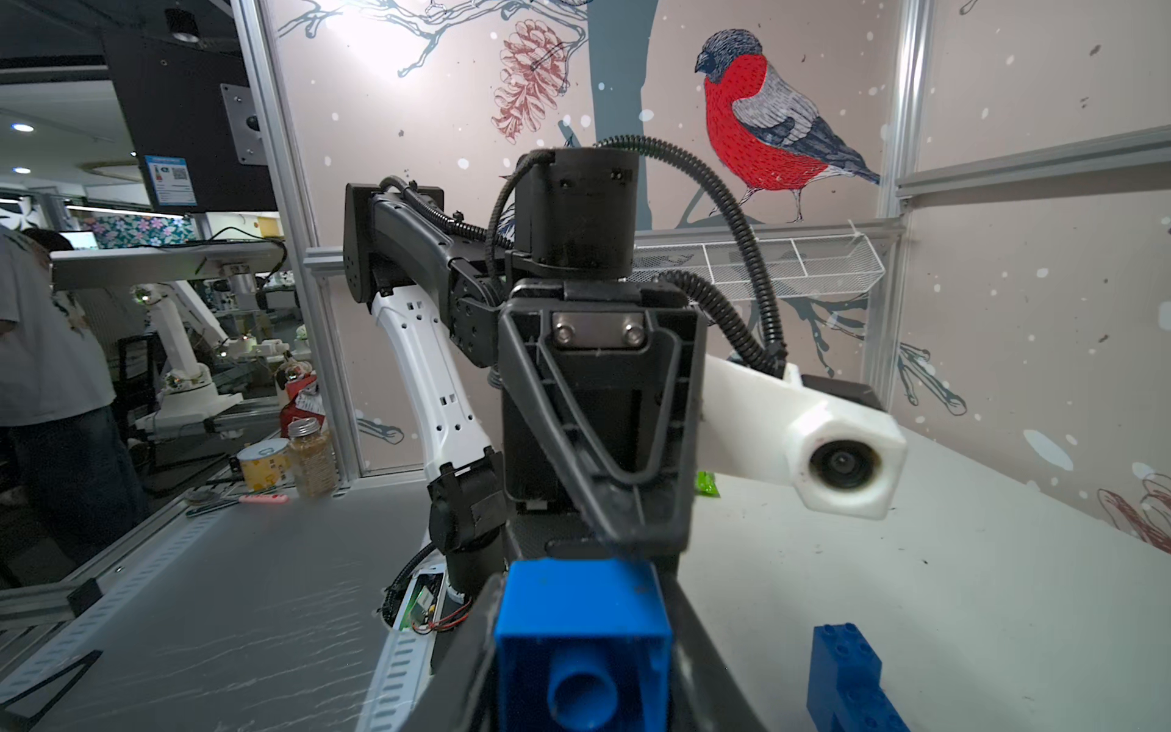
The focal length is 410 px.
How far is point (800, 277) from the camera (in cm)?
68.1
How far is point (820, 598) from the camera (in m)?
0.43
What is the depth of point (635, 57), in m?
0.65
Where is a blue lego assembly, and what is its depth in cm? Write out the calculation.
Location: (583, 629)
Endpoints: (496, 645), (671, 645)
Span in the image = 671 - 496 = 175 px
Physical span ~ 3.1 cm
Depth = focal length * physical span / span in the image = 410 * 3.1 / 175 = 7.3 cm
